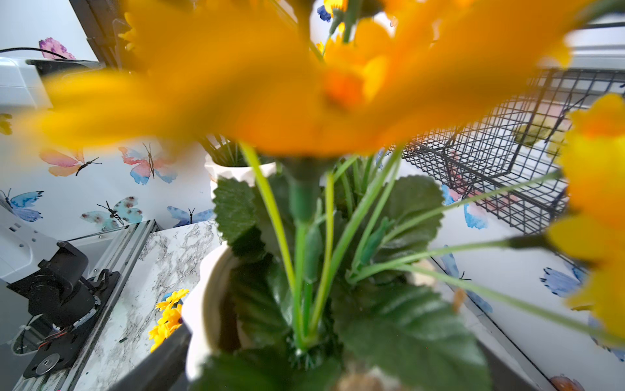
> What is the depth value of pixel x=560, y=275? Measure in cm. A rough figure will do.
31 centimeters
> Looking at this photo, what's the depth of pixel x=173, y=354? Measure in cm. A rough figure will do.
6 centimeters
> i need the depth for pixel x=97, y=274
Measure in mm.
519 millimeters
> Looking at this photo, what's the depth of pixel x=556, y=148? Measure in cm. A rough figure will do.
29 centimeters
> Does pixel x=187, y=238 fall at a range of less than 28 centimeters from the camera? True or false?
false
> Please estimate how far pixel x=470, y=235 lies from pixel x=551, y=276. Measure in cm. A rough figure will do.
13 centimeters
